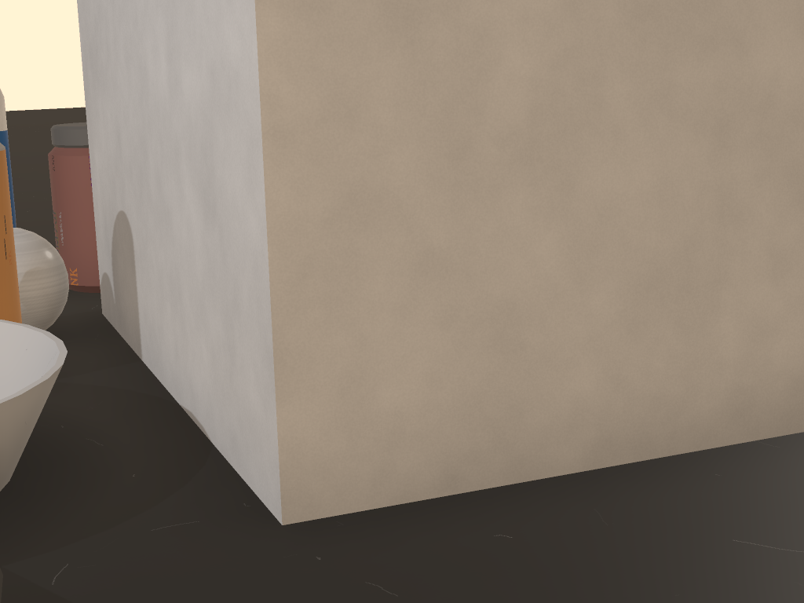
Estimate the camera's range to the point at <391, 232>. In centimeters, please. 40.1
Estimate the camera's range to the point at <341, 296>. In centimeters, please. 39.8
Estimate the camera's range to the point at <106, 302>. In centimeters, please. 74.5
